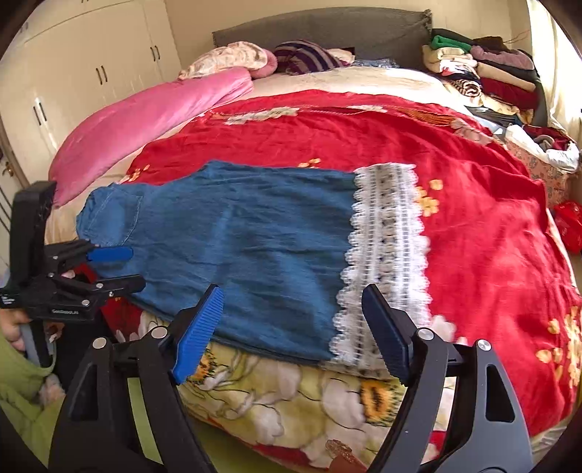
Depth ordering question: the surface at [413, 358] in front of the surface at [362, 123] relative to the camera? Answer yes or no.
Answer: yes
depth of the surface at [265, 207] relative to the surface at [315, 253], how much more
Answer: around 4.5 centimeters
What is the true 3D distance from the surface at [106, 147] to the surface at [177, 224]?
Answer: around 67.8 centimeters
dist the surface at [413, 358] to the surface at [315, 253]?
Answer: around 13.5 centimeters
